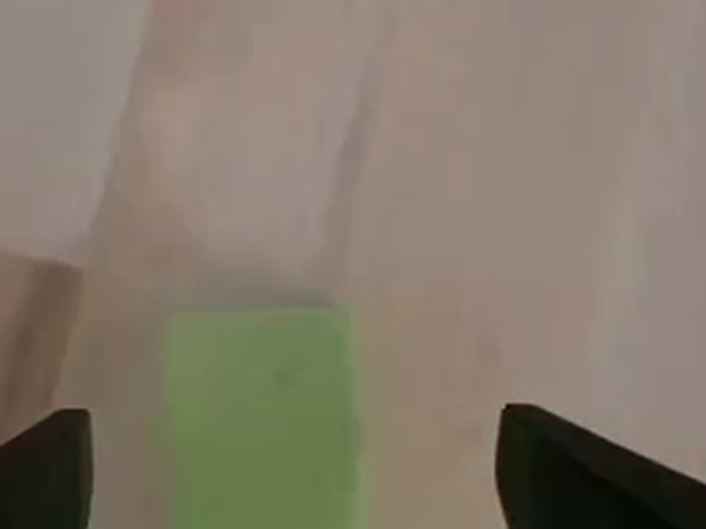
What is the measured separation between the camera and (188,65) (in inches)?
6.14

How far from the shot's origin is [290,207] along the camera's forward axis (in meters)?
0.15

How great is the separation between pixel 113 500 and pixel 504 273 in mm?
78

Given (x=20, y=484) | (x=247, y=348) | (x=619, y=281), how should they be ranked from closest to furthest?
(x=20, y=484) → (x=247, y=348) → (x=619, y=281)

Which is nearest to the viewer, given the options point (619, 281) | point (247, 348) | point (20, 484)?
point (20, 484)

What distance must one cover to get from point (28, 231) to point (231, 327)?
0.05 m

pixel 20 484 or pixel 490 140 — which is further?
pixel 490 140

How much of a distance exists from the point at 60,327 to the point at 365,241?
0.185ft

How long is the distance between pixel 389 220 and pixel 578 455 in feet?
0.23

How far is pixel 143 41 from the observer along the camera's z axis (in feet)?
0.51

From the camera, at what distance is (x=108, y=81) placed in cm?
15.5

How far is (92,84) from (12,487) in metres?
0.10

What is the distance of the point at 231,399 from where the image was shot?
0.403 feet

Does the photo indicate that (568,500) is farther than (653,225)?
No

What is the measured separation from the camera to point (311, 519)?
12.0cm

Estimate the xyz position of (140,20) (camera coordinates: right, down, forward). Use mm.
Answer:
(-39, -45, 157)

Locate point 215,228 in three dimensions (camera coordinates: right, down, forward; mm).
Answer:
(-25, -6, 153)

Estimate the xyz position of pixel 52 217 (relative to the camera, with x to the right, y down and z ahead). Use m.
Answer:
(-0.055, -0.009, 0.152)

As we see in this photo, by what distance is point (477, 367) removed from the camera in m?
0.15

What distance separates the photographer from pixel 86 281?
0.15 m

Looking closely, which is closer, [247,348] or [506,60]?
[247,348]

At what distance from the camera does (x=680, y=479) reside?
8.8 cm
